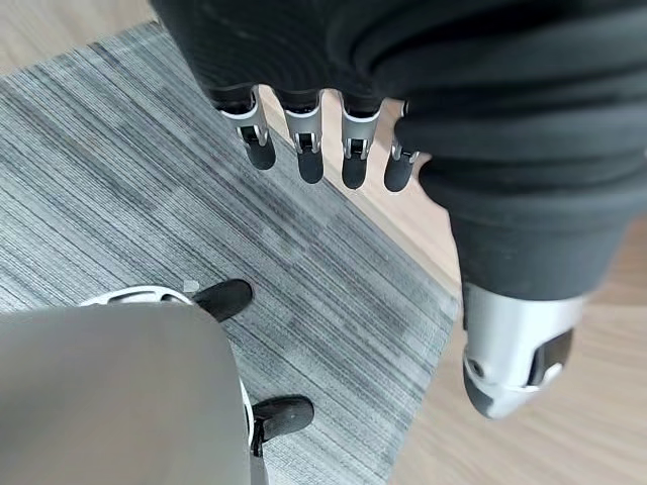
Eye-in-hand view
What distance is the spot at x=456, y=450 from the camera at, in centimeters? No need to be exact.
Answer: Depth: 50 centimeters.
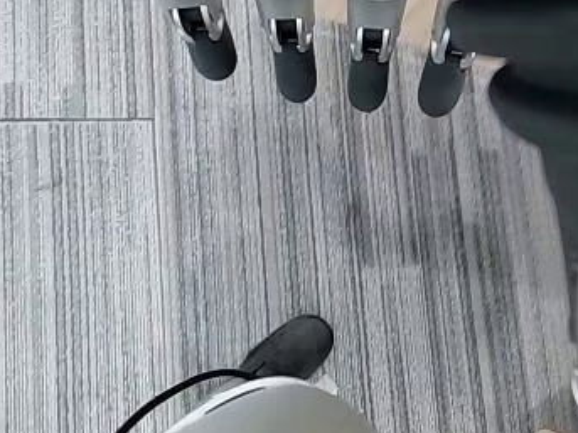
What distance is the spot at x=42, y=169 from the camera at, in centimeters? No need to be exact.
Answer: Depth: 59 centimeters.
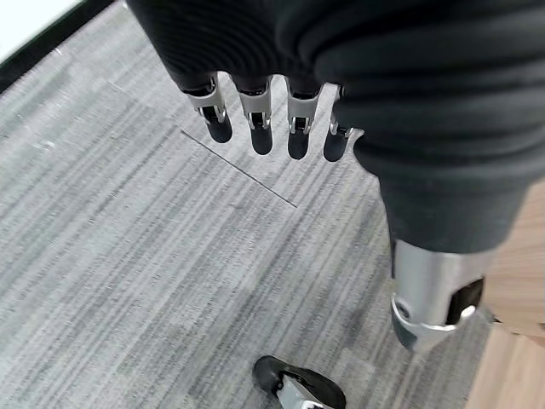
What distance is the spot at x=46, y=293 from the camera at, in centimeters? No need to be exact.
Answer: Depth: 46 centimeters.
